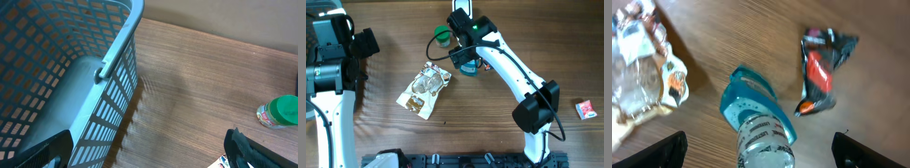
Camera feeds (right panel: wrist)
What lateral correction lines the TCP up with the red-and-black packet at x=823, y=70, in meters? Right 0.09 meters.
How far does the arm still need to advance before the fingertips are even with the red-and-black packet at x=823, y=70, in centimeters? 14 centimeters.
